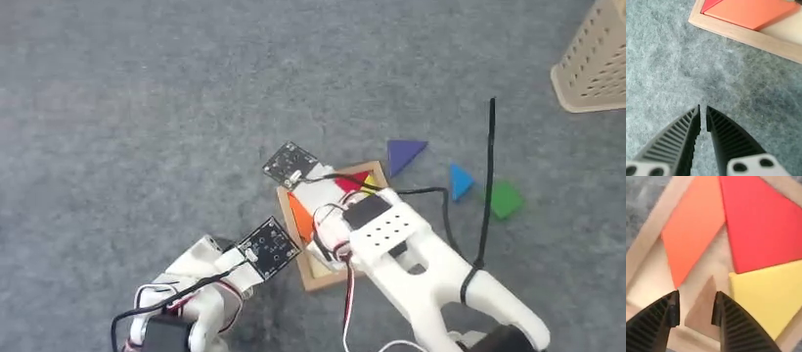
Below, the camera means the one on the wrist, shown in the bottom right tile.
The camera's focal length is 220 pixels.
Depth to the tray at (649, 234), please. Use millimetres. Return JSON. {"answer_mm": 122}
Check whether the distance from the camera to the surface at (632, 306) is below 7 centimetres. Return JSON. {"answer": false}
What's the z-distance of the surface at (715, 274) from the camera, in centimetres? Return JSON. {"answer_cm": 13.7}
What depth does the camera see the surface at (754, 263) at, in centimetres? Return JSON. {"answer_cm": 13.0}
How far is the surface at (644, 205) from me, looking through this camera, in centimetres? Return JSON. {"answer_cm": 12.4}
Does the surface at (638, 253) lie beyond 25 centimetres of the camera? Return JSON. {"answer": false}
